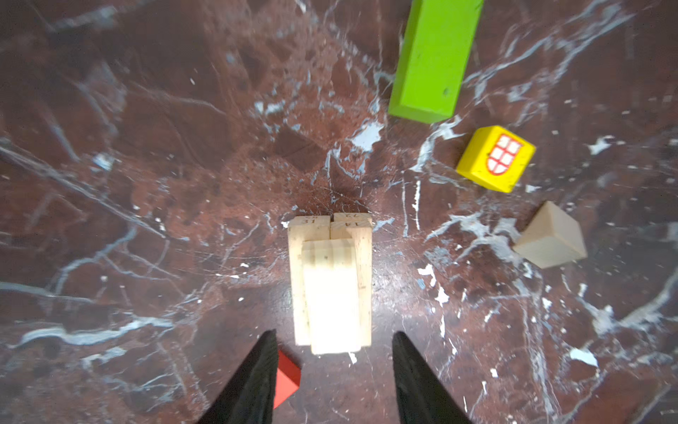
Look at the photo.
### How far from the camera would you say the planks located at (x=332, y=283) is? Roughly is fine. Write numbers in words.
thirteen centimetres

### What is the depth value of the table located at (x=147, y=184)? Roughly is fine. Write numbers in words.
sixteen centimetres

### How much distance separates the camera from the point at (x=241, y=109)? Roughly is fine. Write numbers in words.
fifteen centimetres

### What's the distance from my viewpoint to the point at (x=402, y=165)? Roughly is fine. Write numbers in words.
sixteen centimetres

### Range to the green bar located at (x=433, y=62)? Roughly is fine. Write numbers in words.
twelve centimetres

